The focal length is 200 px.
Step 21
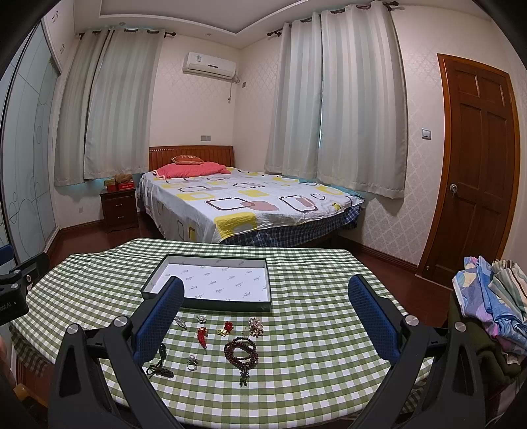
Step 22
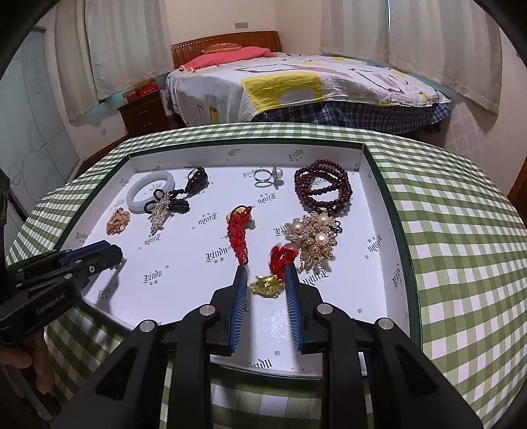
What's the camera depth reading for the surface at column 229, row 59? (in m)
roughly 1.44 m
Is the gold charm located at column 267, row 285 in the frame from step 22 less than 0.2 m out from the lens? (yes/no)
yes
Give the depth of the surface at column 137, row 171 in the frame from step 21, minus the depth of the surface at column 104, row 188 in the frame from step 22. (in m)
1.96 m
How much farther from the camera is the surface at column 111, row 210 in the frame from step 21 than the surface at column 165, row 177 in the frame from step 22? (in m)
1.60 m
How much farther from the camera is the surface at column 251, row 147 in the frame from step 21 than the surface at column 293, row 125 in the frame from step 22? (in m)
2.50 m
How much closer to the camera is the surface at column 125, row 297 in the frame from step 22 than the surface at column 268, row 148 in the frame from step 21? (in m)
2.34 m
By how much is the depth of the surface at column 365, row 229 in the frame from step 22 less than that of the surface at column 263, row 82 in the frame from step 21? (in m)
2.28 m
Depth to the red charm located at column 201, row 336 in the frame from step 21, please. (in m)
roughly 0.35 m
